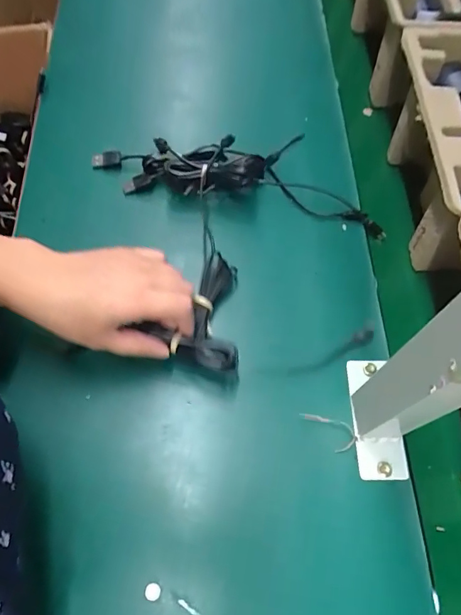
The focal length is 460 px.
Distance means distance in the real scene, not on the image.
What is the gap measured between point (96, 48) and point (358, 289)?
1.02 metres

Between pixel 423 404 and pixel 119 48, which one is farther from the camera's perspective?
pixel 119 48

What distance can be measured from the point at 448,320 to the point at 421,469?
0.647 feet

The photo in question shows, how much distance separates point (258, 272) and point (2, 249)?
0.857 ft

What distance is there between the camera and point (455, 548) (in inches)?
14.22

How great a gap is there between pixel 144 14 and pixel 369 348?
80.5cm

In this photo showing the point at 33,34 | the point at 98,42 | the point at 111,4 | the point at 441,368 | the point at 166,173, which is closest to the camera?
the point at 441,368

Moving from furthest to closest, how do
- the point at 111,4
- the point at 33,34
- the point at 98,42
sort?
the point at 98,42, the point at 111,4, the point at 33,34

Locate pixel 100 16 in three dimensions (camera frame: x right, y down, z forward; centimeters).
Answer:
(-29.2, -65.6, 105.3)

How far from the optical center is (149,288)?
0.33 meters

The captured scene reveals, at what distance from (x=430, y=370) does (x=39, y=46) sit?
65.6 cm

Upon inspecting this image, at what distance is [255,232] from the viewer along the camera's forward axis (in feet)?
1.59

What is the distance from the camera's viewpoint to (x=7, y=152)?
0.68 metres

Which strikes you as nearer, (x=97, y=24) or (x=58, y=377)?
(x=58, y=377)

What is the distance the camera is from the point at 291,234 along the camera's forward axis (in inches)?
18.79

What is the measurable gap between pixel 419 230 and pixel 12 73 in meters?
0.61

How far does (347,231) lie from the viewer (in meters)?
0.46

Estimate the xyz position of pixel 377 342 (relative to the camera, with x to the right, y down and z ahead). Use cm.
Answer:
(12.8, 3.1, 39.7)

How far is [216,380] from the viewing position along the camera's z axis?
403 millimetres

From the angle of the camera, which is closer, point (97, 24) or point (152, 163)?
point (152, 163)

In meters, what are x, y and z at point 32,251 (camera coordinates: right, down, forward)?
(-0.141, -0.040, 0.328)

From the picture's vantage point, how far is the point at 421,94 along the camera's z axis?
16.26 inches

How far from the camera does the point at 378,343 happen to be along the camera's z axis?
0.40 metres
